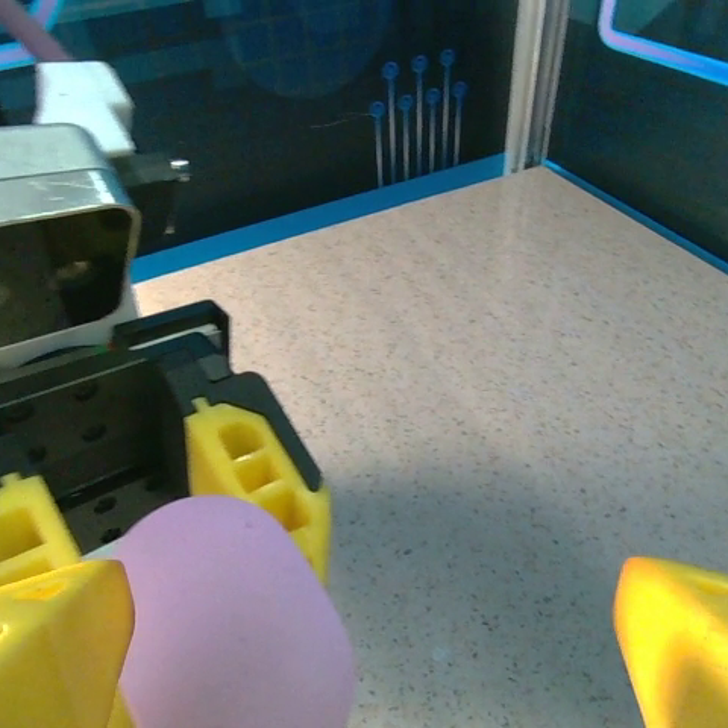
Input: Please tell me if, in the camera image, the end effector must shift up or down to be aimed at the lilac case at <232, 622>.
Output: Down.
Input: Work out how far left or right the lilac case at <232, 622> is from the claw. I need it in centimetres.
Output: Left 2.5 centimetres.
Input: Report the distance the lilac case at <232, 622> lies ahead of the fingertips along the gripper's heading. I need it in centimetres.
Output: 0.8 centimetres.
